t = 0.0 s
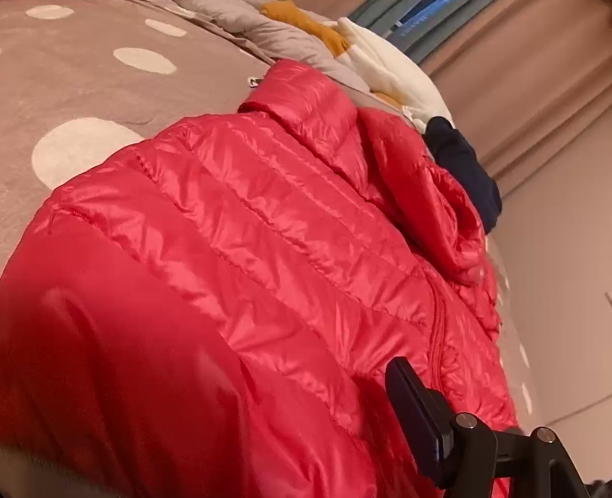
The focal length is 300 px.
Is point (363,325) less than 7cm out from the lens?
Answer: No
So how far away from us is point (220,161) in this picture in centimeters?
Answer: 14.9
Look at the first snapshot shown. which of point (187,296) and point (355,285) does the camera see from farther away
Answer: point (355,285)
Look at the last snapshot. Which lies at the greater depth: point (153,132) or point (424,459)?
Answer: point (153,132)
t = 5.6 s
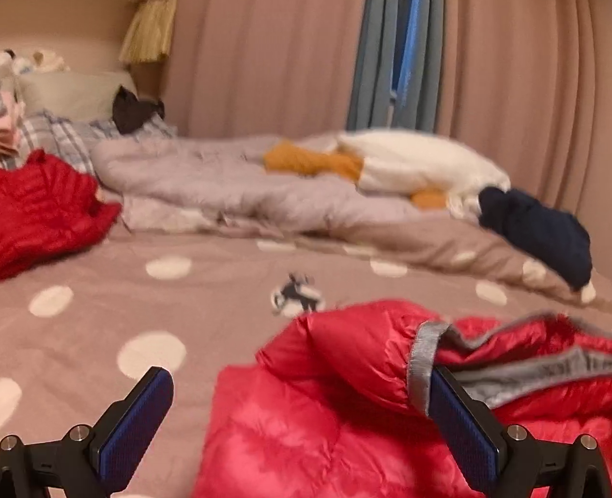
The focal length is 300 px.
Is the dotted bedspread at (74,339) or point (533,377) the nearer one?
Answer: point (533,377)
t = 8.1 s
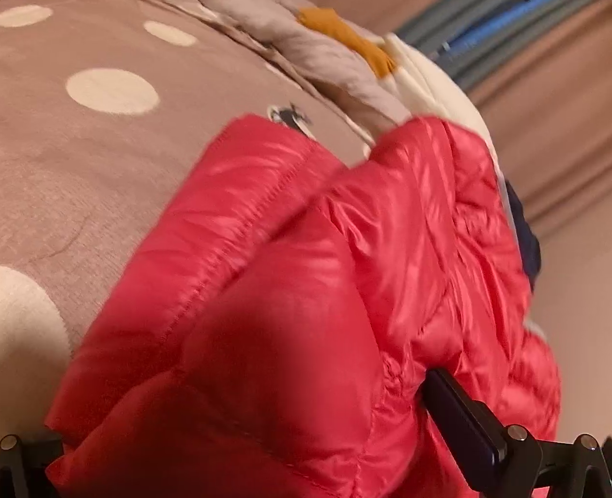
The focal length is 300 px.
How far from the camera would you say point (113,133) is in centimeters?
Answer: 12.9
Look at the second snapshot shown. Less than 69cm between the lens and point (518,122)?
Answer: No
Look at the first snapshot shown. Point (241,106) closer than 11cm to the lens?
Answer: No
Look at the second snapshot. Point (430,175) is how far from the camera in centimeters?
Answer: 64.7
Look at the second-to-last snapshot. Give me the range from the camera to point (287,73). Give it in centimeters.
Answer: 121.4
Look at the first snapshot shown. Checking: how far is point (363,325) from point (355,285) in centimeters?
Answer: 2.7
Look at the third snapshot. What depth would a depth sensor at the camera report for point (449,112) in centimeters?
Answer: 57.5
